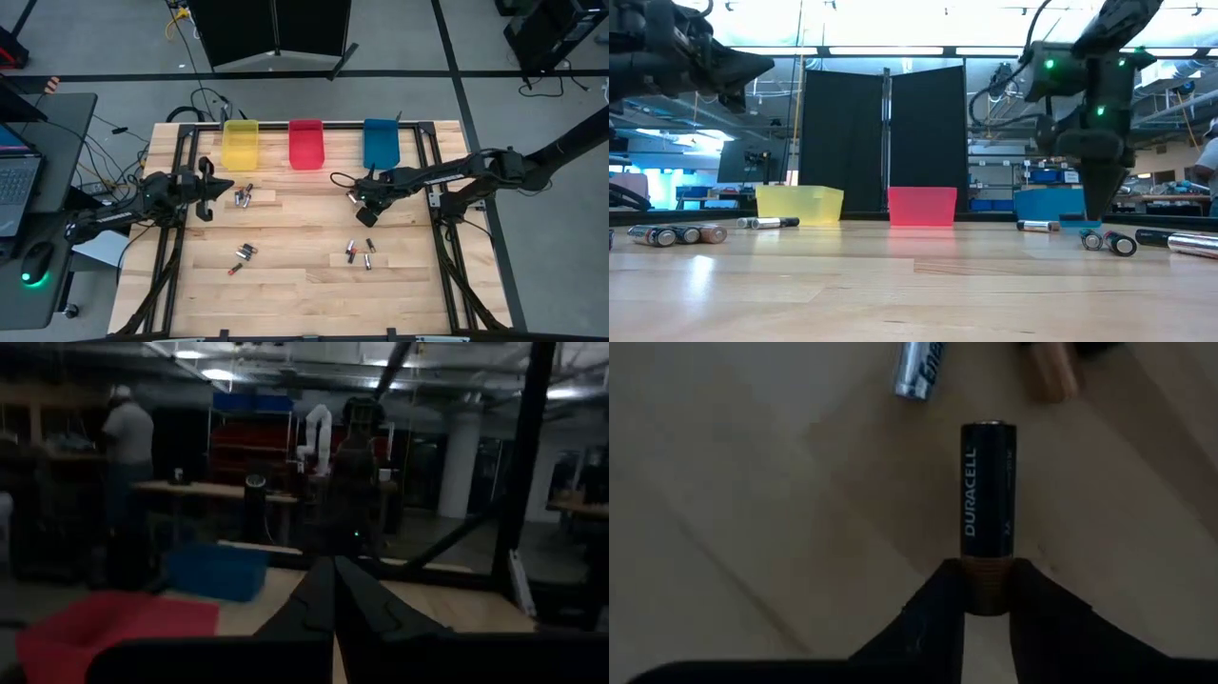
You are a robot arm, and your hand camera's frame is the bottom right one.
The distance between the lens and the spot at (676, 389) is 13 cm.
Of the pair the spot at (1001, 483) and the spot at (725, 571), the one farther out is the spot at (725, 571).
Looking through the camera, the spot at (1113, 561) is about 13 cm away.
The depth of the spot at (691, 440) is 13 cm.
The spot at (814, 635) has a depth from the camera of 14 cm.
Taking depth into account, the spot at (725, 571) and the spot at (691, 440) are 4 cm apart.
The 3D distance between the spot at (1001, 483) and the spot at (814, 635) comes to 9 cm.
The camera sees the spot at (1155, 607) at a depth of 13 cm.
